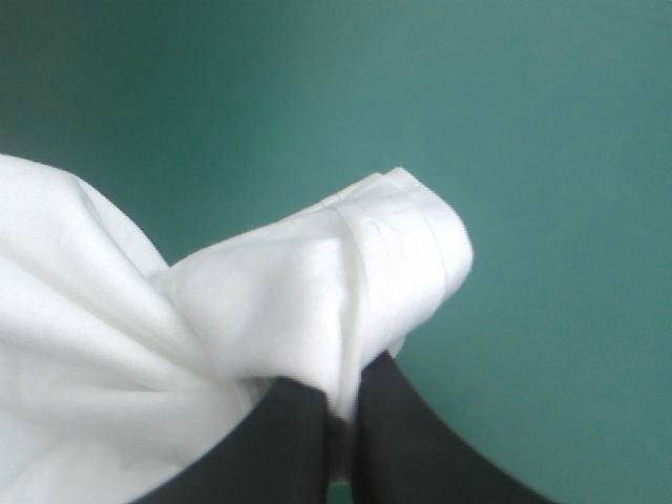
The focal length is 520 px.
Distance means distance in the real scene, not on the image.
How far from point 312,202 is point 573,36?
0.146 meters

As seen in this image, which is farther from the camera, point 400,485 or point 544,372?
point 544,372

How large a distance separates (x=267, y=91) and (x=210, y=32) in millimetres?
40

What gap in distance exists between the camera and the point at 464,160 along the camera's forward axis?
0.229 m

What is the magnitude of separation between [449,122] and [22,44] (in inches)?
7.76

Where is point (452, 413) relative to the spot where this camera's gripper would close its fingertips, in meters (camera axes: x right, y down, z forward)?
(0.044, 0.040, 0.080)

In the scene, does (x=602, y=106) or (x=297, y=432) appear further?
(x=602, y=106)

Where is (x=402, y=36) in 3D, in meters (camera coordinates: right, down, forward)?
(0.032, -0.089, 0.243)

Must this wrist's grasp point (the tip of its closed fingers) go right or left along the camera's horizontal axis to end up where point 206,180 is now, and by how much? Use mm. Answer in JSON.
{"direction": "left", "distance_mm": 57}

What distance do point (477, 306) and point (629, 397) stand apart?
0.067 meters

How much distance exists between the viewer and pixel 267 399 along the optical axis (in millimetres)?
86

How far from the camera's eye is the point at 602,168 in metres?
0.229

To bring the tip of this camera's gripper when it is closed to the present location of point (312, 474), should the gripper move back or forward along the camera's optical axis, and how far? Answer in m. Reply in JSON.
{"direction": "back", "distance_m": 0.056}

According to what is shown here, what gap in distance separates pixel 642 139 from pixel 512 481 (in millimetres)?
215

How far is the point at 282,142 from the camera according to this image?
0.229m

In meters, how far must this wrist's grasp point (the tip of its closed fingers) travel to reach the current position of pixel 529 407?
0.116

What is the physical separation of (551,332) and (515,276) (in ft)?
0.085

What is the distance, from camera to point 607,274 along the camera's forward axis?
0.217 meters

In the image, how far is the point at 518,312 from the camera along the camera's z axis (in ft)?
0.697

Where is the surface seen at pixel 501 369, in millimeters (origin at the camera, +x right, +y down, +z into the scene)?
(66, 56, 207)

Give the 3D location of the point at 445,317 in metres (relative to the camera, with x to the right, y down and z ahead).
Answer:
(0.045, 0.037, 0.211)

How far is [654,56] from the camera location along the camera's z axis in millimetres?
243

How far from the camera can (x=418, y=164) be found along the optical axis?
8.97 inches

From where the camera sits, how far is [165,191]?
0.223 metres
